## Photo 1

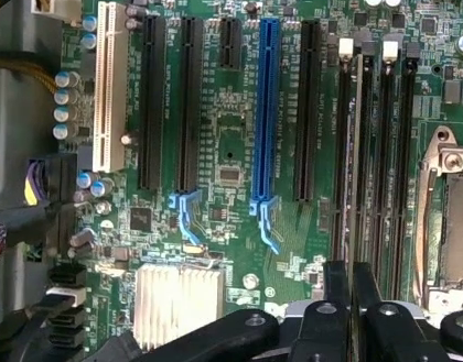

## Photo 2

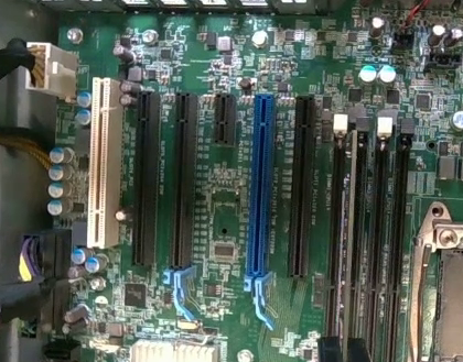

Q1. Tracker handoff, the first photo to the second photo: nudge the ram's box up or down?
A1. down

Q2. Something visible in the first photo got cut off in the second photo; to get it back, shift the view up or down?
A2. down

